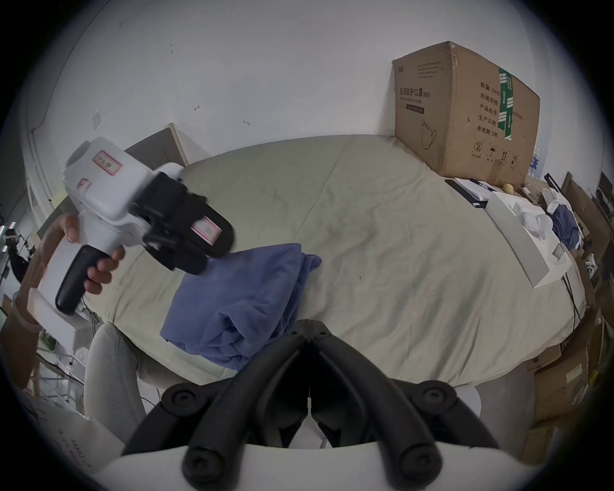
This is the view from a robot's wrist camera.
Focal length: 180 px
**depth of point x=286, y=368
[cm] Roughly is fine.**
7cm

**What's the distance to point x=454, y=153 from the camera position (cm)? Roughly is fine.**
43cm

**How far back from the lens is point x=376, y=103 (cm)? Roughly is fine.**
79cm

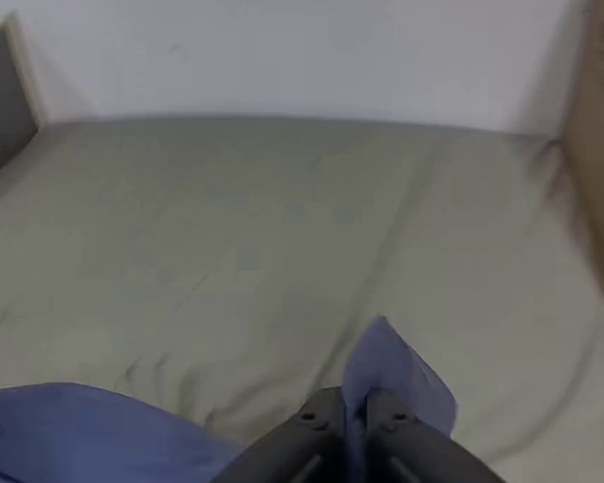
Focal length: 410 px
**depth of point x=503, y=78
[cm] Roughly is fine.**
74cm

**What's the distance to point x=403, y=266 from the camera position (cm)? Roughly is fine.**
55cm

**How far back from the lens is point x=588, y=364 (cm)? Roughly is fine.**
40cm

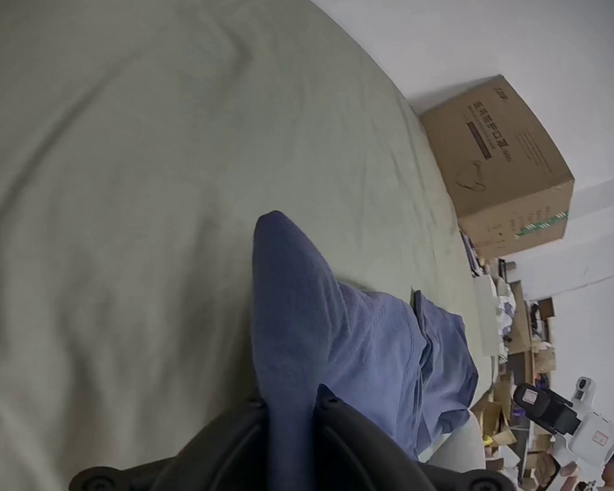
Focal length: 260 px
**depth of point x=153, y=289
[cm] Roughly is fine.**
11cm

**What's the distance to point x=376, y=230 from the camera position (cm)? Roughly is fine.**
29cm

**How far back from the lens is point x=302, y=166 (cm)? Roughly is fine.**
23cm

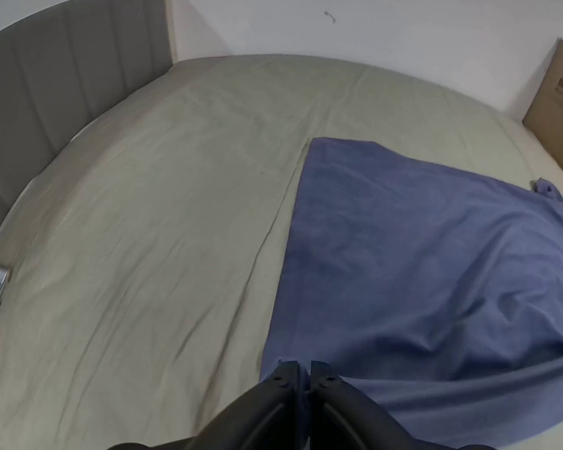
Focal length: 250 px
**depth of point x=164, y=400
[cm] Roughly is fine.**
14cm

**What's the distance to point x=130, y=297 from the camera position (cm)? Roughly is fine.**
19cm

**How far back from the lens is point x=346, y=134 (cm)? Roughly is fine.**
37cm

